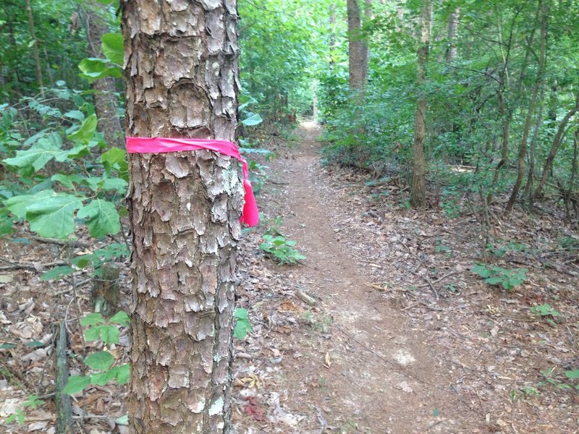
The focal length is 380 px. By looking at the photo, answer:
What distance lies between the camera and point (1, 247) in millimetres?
4102

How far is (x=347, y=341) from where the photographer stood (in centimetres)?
420

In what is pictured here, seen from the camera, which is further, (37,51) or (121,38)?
(37,51)

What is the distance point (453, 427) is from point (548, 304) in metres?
2.48

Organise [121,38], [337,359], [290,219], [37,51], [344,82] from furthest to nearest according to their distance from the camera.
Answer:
1. [344,82]
2. [290,219]
3. [37,51]
4. [337,359]
5. [121,38]

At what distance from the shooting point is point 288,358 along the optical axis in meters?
3.72

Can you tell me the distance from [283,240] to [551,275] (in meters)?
3.81

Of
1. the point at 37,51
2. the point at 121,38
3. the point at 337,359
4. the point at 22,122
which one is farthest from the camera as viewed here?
the point at 37,51

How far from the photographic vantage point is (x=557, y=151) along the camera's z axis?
7359mm

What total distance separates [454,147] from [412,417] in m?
5.53

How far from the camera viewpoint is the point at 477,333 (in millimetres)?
4484

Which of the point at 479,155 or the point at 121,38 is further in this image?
the point at 479,155

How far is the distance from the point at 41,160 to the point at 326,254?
486cm

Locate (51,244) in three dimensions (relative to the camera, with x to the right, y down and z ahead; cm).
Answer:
(-266, 31, 427)

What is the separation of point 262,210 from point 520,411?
5.57 metres

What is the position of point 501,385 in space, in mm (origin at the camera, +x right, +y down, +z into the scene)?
(2071, 1653, 3740)

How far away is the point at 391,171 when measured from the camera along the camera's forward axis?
31.9 feet

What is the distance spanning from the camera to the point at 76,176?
211 centimetres

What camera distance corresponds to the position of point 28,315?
3.34 meters

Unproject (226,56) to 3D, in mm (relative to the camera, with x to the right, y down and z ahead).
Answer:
(-241, -613, 1455)

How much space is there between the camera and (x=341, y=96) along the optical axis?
11.9 metres

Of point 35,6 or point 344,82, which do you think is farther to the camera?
point 344,82

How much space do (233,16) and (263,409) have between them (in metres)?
2.85
